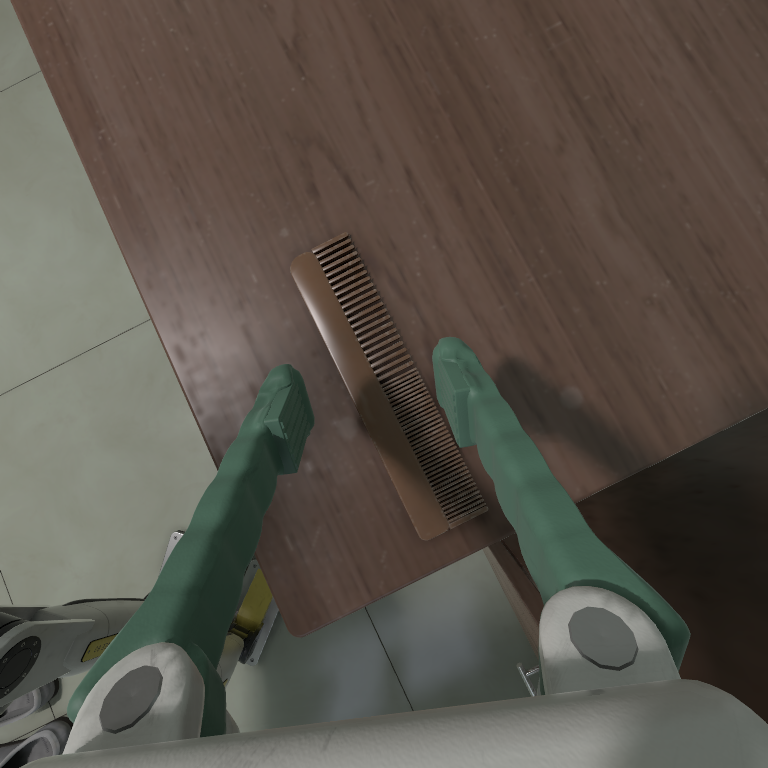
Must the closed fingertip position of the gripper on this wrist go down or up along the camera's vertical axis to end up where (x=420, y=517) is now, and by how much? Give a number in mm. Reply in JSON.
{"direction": "down", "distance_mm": 71}

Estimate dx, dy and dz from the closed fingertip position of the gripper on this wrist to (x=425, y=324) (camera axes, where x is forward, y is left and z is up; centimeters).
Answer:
(4.9, -2.9, 3.5)

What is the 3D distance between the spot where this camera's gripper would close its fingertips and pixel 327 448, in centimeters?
6.4

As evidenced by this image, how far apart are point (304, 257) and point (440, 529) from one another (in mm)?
169

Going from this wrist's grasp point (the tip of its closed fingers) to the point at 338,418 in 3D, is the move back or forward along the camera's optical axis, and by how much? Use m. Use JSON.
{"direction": "forward", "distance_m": 0.047}

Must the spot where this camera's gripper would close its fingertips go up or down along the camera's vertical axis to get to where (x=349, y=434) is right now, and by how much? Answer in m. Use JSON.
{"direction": "down", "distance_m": 0.027}

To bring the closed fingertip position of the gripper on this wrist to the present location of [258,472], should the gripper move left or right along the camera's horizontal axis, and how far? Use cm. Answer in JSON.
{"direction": "left", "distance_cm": 3.4}

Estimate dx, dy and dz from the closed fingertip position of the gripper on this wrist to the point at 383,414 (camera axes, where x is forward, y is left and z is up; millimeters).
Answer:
(42, -5, -16)

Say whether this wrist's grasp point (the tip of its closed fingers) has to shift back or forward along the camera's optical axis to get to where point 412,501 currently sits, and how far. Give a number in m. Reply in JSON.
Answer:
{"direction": "forward", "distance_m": 0.037}

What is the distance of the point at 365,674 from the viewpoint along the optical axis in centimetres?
93.2

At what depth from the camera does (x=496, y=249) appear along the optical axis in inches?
8.94

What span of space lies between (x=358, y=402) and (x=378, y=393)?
1.2 centimetres

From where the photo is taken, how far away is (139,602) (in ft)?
2.608

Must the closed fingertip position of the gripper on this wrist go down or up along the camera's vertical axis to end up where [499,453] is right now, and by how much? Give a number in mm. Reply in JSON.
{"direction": "down", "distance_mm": 18}

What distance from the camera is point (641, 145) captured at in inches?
8.95

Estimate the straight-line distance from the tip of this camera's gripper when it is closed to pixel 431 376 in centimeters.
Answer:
5.7

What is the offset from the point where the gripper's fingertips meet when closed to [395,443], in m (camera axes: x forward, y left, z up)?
(0.040, -0.012, -0.031)

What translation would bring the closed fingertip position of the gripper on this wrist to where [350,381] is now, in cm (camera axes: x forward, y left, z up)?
(4.4, 1.3, 0.2)

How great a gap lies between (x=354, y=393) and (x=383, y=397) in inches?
0.64

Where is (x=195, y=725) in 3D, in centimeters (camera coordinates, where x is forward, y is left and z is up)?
(6.4, 3.1, -5.5)
